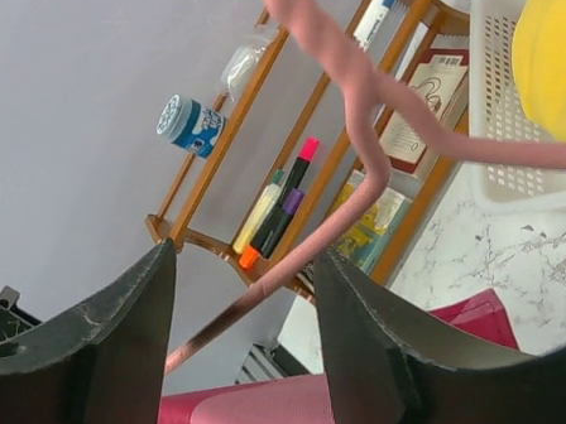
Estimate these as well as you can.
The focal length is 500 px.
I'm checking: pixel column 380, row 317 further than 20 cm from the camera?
no
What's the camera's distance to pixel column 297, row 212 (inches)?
Depth: 26.8 in.
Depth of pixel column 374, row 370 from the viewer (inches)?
Estimated at 3.2 in.
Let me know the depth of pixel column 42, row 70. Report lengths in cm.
The camera is 65.6 cm from pixel column 42, row 70.
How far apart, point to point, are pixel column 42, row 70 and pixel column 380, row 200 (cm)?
Looks like 51.6 cm.
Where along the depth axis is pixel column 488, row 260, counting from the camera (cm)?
Somewhere near 61.2 cm.
